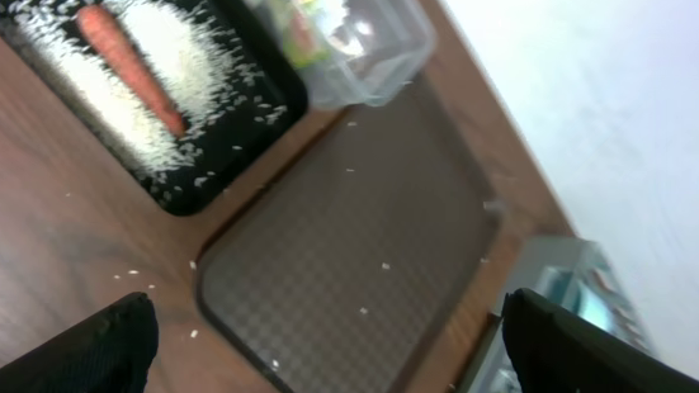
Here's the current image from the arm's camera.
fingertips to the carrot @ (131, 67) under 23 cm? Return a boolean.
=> false
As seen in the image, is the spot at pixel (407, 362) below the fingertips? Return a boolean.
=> true
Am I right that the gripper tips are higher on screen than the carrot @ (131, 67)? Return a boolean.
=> false
